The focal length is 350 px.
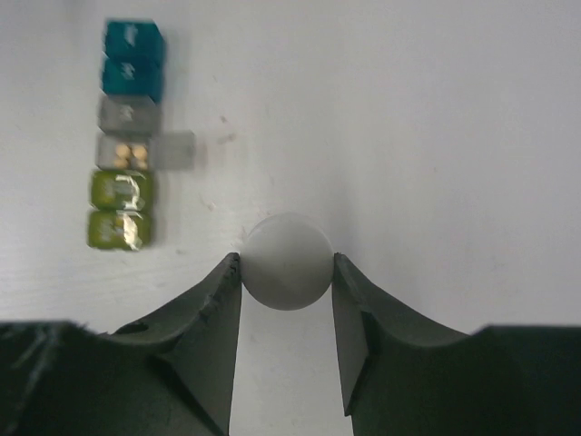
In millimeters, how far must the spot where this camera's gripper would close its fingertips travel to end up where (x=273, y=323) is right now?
150

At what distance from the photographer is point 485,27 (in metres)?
0.305

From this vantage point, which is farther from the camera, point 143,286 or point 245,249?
point 143,286

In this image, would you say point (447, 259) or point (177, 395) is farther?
point (447, 259)

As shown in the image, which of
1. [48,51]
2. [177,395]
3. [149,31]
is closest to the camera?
[177,395]

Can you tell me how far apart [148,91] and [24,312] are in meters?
0.200

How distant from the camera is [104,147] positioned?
0.266 meters

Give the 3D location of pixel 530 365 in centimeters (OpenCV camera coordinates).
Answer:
(2.2, 1.3, 3.2)

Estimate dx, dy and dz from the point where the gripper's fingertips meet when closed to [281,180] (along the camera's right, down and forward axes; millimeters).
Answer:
(-7, -51, 141)

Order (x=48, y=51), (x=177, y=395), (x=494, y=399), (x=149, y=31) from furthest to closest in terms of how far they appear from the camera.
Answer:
(x=48, y=51), (x=149, y=31), (x=177, y=395), (x=494, y=399)

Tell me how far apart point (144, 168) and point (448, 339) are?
256 millimetres

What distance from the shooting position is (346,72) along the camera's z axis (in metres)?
0.298

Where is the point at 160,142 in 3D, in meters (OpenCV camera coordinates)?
(-0.106, -0.063, 0.285)

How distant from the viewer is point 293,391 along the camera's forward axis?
282 millimetres

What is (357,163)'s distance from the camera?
0.965 ft

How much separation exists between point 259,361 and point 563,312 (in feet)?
0.845

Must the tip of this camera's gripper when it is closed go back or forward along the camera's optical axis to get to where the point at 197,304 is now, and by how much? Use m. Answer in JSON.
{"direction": "back", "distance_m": 0.059}

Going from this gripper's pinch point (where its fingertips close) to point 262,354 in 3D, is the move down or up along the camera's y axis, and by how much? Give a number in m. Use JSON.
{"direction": "down", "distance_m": 0.090}

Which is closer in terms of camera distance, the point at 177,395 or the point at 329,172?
the point at 177,395

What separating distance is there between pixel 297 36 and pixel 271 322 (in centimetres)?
23.9

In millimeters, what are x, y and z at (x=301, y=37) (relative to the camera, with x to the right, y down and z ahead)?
(8, -155, 298)

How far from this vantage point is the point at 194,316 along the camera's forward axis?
0.082 metres

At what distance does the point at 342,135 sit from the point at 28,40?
0.885 feet

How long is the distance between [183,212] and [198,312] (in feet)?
0.699

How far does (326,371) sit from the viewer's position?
11.17 inches

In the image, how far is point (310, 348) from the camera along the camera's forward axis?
284 mm

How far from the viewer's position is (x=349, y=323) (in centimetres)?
9.6
